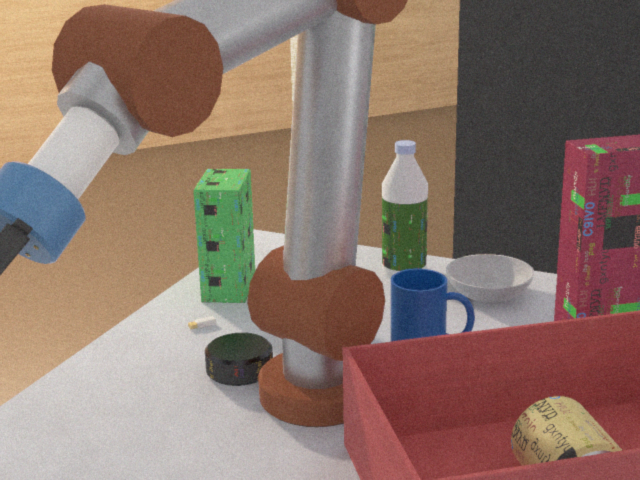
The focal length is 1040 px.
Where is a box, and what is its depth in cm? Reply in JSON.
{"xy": [225, 235], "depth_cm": 147.0}
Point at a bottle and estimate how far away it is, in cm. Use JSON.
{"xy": [404, 213], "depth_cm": 153.1}
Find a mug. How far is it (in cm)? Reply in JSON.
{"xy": [422, 305], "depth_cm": 129.6}
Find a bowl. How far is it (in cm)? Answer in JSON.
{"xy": [489, 277], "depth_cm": 155.2}
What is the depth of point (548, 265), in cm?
247.7
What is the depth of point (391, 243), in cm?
155.7
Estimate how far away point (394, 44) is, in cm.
475.7
